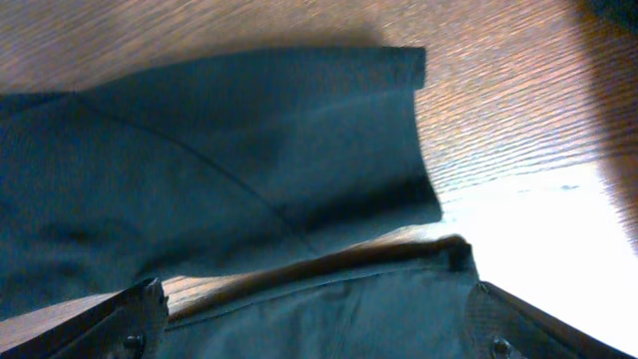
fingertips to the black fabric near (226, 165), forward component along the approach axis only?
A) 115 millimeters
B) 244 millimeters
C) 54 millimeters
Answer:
A
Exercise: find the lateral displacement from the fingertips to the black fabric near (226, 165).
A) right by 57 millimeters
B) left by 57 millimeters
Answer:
B
